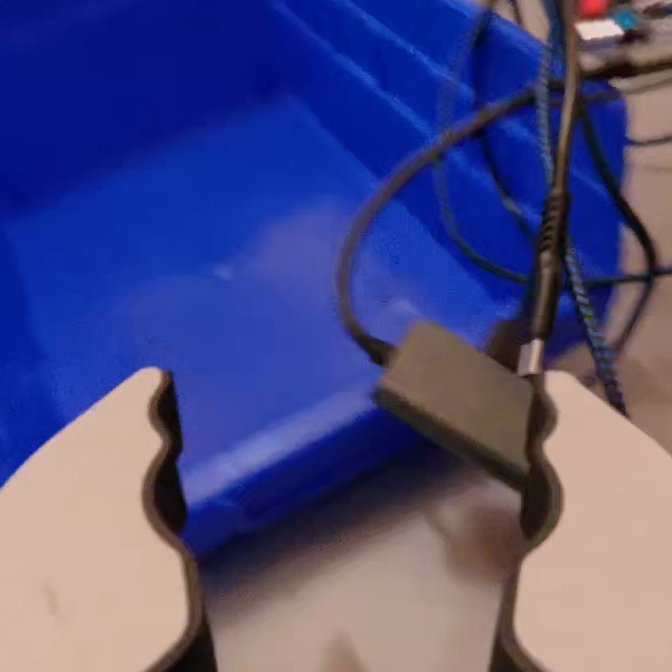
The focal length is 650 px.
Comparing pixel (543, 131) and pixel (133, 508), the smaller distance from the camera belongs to pixel (133, 508).
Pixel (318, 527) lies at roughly 22.6 cm from the camera.
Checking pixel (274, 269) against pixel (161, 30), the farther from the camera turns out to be pixel (161, 30).
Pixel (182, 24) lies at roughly 38.6 cm from the camera.
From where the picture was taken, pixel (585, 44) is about 16.5 cm away.
